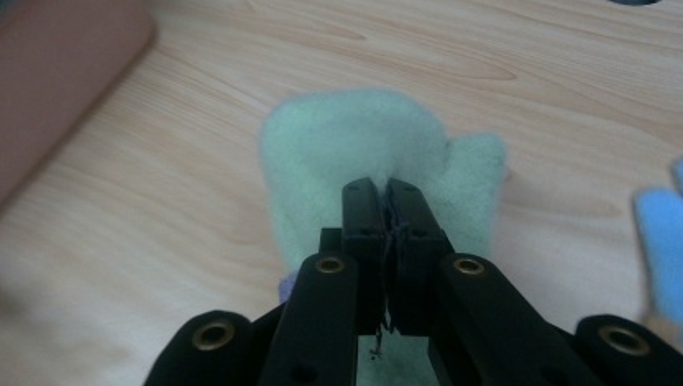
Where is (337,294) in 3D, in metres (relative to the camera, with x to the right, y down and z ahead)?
(-0.001, 0.018, 0.061)

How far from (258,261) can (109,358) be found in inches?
3.36

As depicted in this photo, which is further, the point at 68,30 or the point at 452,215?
the point at 68,30

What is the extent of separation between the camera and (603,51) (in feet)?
0.69

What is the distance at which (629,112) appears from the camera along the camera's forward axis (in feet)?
0.63

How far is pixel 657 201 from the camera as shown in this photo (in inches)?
6.51

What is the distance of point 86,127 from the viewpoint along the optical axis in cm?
23.7

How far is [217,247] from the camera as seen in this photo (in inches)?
7.50

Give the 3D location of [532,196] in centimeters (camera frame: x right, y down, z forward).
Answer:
(9.7, 0.2, 18.0)

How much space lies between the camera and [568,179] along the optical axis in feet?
0.59

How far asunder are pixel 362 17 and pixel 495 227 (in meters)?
0.17

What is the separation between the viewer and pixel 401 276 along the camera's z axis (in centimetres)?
7.6

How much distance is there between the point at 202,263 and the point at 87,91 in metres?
0.15

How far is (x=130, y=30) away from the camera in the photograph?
0.24 metres

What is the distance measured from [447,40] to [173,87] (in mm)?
185

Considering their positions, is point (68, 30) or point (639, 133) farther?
point (68, 30)

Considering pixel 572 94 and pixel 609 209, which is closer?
pixel 609 209
